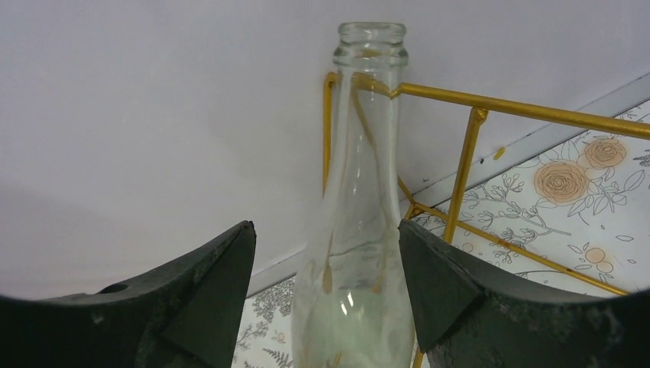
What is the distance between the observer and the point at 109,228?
0.23 metres

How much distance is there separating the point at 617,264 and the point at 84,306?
329 mm

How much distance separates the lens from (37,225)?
0.21m

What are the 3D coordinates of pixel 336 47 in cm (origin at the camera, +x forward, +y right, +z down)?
(16.3, 0.4, -6.9)

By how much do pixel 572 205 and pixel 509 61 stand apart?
14.3cm

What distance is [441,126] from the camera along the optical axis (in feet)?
0.84

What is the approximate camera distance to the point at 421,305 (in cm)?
11.5

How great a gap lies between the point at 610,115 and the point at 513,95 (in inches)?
4.50

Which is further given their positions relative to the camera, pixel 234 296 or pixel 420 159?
pixel 420 159

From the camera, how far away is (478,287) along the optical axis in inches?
2.92

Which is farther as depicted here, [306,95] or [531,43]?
[531,43]

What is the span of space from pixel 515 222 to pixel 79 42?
32.2cm

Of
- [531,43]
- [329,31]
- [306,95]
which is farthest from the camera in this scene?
[531,43]

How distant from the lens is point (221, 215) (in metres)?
0.27

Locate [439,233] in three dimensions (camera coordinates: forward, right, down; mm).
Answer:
(320, 108, 44)

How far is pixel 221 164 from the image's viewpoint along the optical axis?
213 mm

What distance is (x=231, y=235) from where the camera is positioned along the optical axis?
0.403ft

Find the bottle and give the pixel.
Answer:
[366,230]
